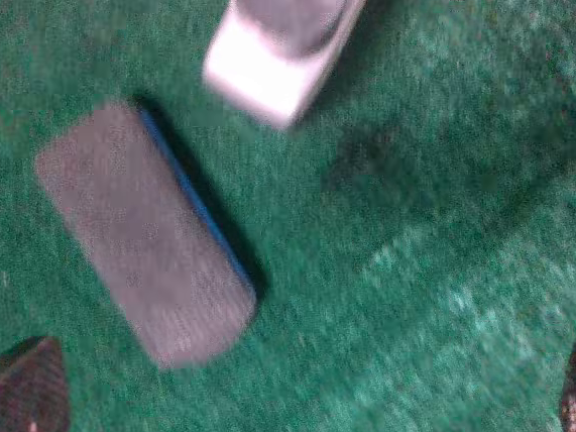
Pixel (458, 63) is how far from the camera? roughly 0.297m
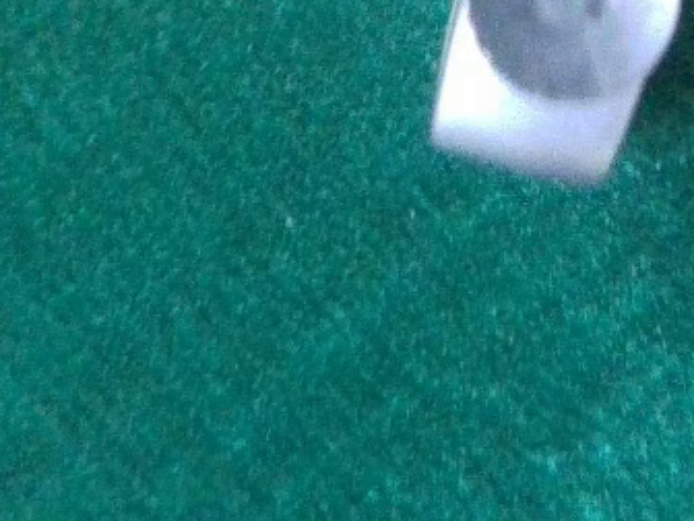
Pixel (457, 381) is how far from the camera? roughly 0.339m
